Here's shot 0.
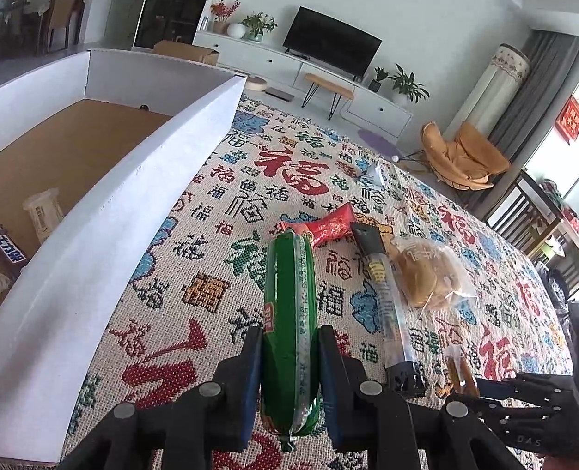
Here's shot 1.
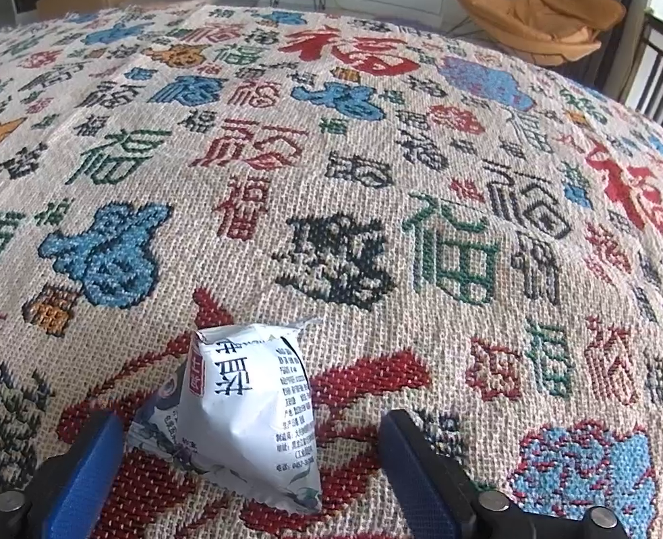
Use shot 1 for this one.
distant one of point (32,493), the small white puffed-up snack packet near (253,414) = the small white puffed-up snack packet near (253,414)
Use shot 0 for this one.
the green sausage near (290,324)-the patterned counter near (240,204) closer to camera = the green sausage
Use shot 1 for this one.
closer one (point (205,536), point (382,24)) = point (205,536)
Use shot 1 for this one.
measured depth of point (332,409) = 12 centimeters
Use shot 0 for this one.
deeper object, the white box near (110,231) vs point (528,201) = point (528,201)
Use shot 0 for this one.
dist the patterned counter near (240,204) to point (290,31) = 284 centimeters
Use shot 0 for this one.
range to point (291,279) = 12 centimeters
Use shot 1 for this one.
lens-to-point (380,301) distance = 15 centimeters
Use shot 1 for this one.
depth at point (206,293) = 14 centimeters
